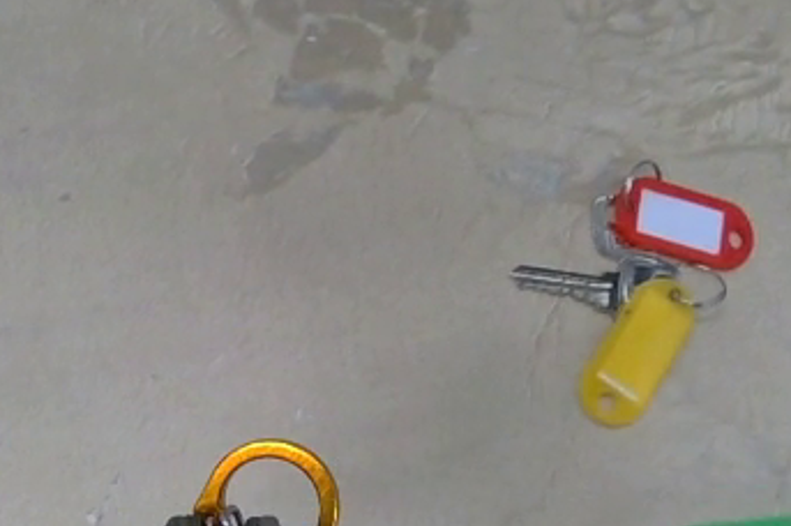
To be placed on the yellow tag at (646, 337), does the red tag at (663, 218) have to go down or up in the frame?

down

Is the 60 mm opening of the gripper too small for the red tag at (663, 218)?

no

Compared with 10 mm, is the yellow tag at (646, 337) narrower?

no

